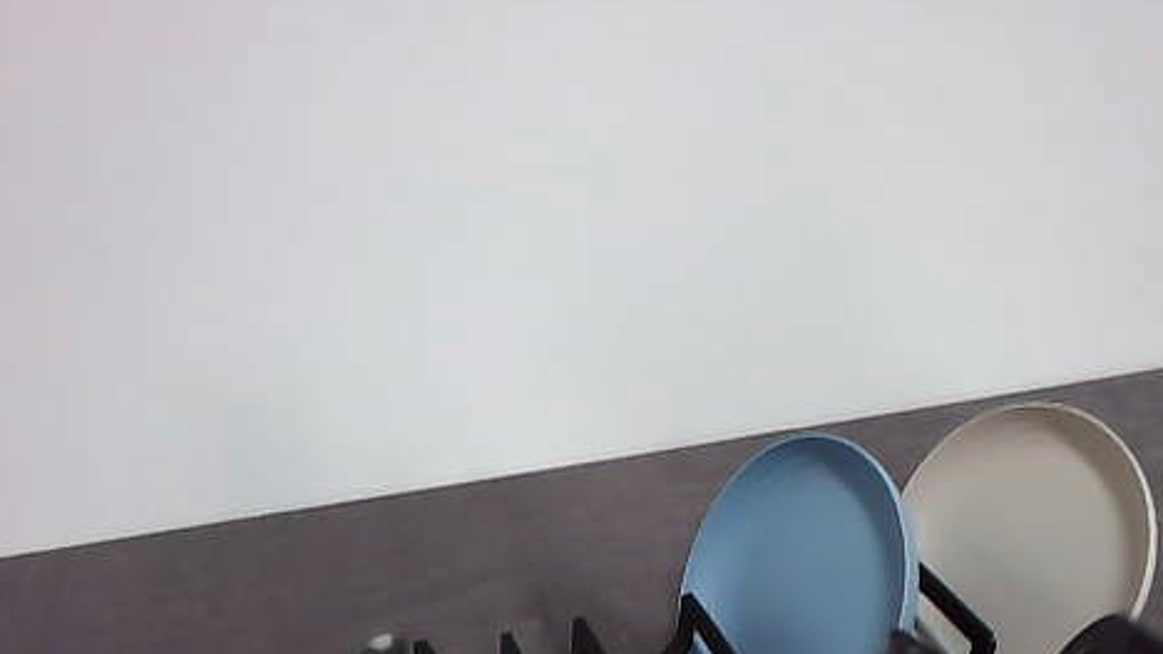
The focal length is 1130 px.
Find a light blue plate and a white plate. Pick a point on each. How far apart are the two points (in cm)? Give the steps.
Light blue plate: pixel (801, 568), depth ≈ 69.6 cm
White plate: pixel (1032, 511), depth ≈ 73.6 cm
Gap across the image ≈ 15.9 cm
Depth gap = 73.6 - 69.6 = 4.0 cm
Distance = √(gap across the image² + depth gap²) = √(15.9² + 4.0²) = 16.4 cm
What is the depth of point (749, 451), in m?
1.02
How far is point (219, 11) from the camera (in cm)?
73.8
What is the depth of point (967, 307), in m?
1.06
